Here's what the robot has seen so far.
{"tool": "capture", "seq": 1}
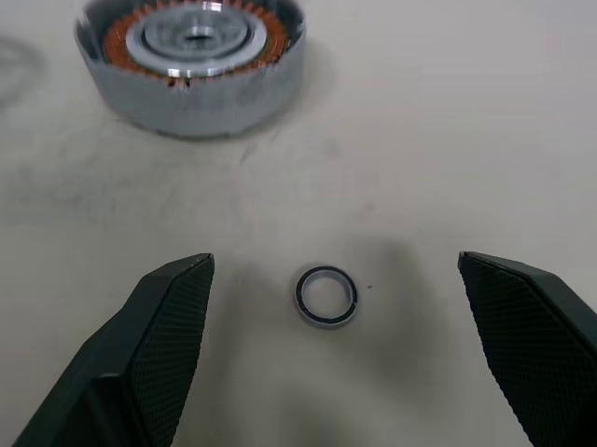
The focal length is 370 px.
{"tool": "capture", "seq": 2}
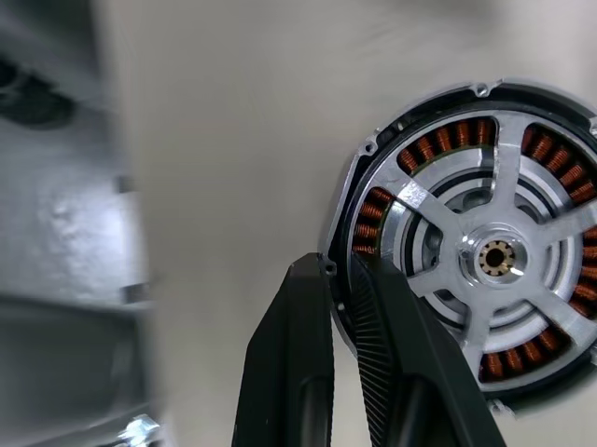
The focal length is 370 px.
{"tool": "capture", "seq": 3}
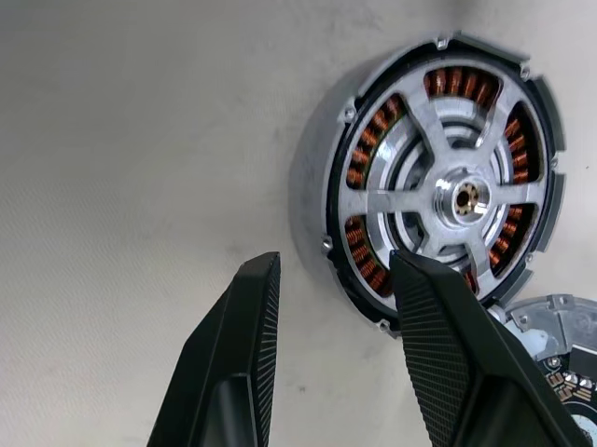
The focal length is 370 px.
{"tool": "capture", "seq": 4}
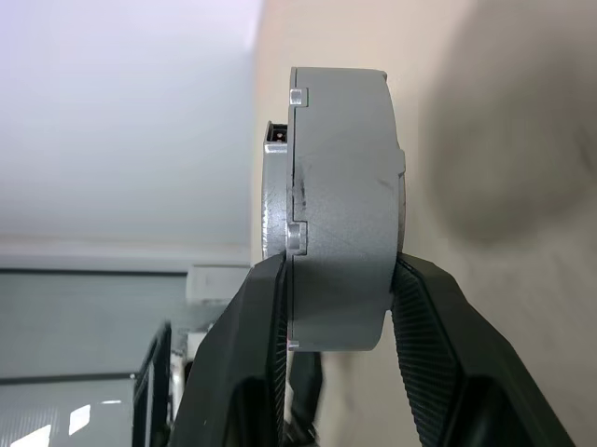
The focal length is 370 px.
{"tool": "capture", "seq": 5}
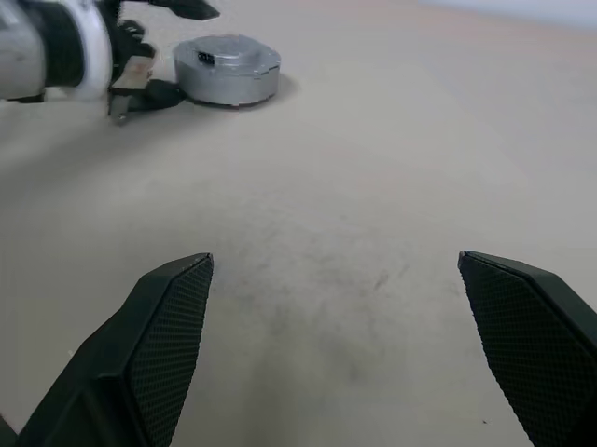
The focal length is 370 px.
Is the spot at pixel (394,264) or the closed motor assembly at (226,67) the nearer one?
the spot at pixel (394,264)
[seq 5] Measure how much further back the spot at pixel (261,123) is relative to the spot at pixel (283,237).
10.1cm
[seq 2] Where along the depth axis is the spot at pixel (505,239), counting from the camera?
9.4cm
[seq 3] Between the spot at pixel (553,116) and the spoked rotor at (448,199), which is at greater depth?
the spot at pixel (553,116)
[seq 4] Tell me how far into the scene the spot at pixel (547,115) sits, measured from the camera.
11.6cm
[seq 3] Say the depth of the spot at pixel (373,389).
15.0cm
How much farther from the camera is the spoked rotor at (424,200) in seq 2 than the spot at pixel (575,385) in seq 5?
3.5cm
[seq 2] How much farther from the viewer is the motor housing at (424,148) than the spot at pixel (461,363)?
3.8cm
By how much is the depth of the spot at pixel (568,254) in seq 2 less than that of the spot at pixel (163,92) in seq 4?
76.5cm
